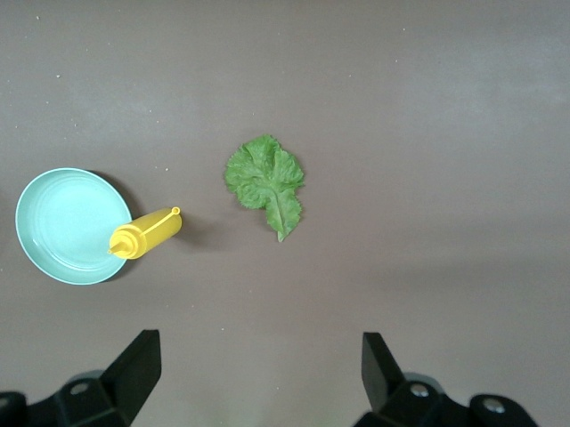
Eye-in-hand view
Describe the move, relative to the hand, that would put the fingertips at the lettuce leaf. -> 0.022 m left, then 0.080 m up, then 0.396 m forward.
